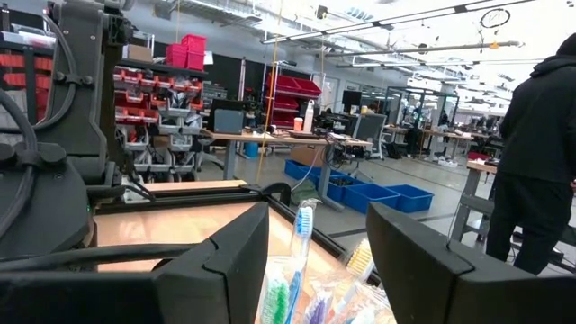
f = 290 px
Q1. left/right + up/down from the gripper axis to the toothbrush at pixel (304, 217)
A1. Right by 0.2 inches and down by 3.9 inches.

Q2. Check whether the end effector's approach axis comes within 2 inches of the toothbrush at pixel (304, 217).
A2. No.

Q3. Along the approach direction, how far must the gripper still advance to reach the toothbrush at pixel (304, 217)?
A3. 6.4 inches.

